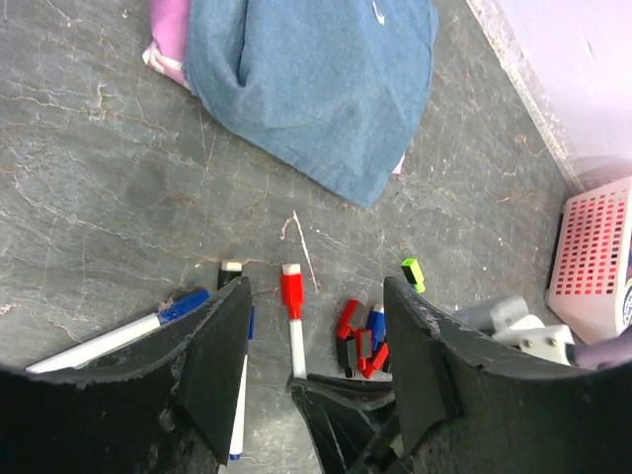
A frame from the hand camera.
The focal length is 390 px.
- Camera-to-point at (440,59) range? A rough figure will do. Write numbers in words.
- forty-three centimetres
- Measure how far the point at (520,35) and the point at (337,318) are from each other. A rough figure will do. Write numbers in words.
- forty-three centimetres
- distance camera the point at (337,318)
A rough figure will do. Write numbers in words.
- thirty-three centimetres
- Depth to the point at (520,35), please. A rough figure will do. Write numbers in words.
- forty-eight centimetres
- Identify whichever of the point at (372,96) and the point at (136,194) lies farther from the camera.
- the point at (372,96)
